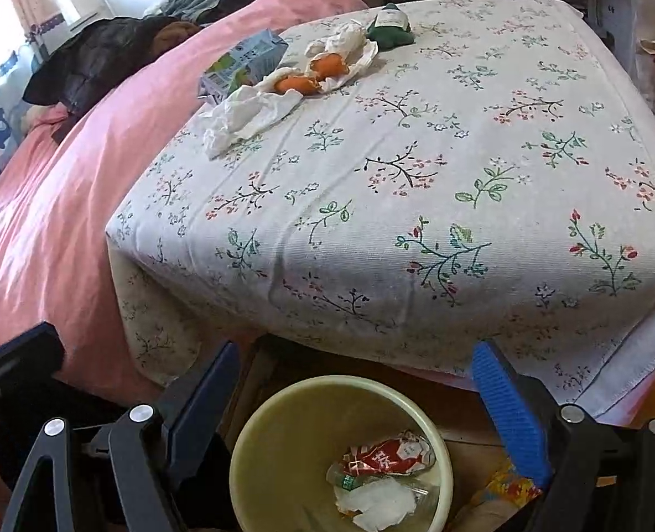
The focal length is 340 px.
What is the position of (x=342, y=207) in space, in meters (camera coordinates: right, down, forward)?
(0.008, -0.033, 0.190)

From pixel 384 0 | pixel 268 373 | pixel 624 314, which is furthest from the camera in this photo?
pixel 384 0

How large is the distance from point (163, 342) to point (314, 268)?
0.876 feet

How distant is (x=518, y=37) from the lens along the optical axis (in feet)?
0.84

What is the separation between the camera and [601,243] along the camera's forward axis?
0.12 metres

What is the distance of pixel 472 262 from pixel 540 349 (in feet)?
0.36

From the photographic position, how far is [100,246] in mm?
312

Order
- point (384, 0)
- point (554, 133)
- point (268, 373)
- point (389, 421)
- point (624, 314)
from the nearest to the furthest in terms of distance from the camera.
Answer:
point (624, 314)
point (554, 133)
point (389, 421)
point (268, 373)
point (384, 0)

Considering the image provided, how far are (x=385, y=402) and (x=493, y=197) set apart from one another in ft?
1.10

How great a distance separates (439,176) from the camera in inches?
6.98

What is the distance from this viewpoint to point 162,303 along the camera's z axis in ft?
1.18

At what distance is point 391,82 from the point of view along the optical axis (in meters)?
0.27

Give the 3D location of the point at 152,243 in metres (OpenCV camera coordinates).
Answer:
(-0.149, -0.018, 0.264)

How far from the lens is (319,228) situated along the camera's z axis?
187 millimetres

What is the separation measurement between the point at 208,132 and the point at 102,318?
0.23 m

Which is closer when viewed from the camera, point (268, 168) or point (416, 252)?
point (416, 252)

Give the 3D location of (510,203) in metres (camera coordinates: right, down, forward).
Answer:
(0.090, -0.031, 0.149)

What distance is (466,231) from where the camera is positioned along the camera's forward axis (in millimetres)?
149

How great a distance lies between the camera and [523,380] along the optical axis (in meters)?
0.08

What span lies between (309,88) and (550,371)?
328mm

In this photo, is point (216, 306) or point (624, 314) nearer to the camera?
point (624, 314)

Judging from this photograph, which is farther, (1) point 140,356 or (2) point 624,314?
(1) point 140,356

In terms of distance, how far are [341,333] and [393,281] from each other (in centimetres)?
10.3
